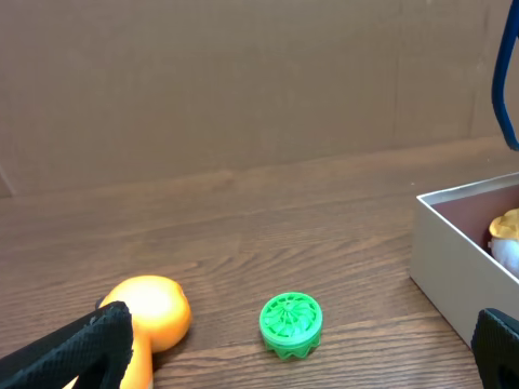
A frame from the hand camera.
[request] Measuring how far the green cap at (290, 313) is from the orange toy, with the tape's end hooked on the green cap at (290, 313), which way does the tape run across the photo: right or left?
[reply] left
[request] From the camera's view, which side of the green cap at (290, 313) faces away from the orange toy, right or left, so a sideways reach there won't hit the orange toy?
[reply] right
